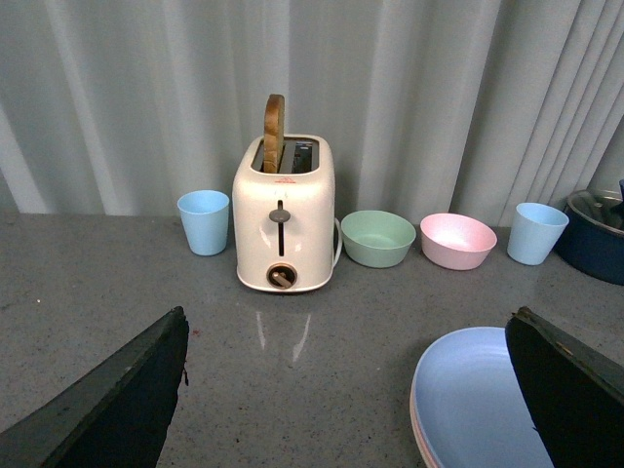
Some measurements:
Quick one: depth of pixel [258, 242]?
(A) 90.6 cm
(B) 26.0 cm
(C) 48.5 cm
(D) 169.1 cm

(C)

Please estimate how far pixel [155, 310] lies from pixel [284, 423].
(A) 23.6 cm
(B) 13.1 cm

(A)

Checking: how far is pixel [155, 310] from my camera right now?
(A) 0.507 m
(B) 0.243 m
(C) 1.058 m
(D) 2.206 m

(A)

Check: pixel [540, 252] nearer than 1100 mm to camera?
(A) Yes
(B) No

(A)

